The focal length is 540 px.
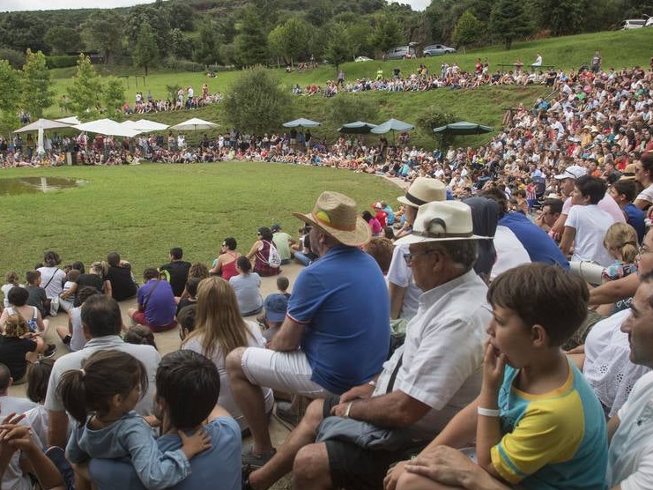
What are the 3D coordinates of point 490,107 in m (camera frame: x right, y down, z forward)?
(10.70, -8.96, 35.02)

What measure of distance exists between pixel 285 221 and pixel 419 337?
1287 centimetres

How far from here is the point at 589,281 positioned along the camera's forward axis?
17.6 ft

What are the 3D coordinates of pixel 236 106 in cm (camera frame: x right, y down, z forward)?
(-653, -1019, 4043)

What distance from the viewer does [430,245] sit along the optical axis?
2.81 metres

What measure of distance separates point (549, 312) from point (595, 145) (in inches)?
832

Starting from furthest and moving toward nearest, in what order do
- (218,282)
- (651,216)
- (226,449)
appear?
(651,216)
(218,282)
(226,449)

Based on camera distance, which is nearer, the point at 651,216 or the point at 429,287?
the point at 429,287

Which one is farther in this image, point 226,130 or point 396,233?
point 226,130

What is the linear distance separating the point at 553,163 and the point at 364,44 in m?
49.4

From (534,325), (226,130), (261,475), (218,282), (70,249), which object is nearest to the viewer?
(534,325)

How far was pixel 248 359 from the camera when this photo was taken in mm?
3715

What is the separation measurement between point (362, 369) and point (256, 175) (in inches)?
884

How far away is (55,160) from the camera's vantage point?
1265 inches

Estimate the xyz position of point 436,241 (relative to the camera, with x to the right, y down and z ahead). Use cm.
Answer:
(57, -2, 279)

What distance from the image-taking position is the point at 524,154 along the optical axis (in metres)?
23.8

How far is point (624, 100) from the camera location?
25912mm

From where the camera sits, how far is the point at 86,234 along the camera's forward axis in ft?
45.4

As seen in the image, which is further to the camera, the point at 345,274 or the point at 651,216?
the point at 651,216

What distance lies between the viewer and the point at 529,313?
1.91 meters

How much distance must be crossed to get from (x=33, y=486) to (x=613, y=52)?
147 feet

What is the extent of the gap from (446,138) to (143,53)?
49.3m

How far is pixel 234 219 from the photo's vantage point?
15383mm
